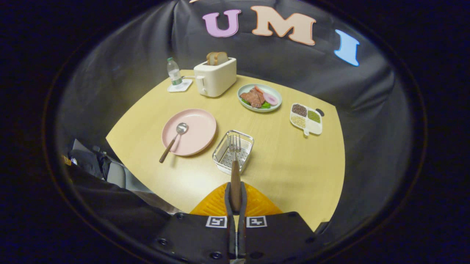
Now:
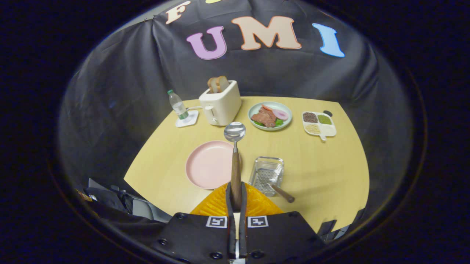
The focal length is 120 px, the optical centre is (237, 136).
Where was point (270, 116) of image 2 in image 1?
[259, 98]
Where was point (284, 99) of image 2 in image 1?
[280, 86]
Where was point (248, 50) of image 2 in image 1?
[258, 35]
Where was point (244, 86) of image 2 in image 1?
[243, 66]
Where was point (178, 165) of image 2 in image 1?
[157, 129]
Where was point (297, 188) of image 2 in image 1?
[264, 175]
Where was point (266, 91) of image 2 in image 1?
[265, 76]
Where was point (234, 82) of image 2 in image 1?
[233, 59]
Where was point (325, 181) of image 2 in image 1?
[295, 175]
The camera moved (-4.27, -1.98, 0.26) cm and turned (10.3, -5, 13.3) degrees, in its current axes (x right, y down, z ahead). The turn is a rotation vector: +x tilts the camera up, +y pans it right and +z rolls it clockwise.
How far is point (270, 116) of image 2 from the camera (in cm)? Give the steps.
Same point in image 1: (259, 98)
Lens distortion: too large to triangulate
Estimated depth ≈ 49.2 cm
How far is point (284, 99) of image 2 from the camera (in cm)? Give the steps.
Same point in image 1: (280, 86)
Lens distortion: too large to triangulate
Estimated depth ≈ 65.0 cm
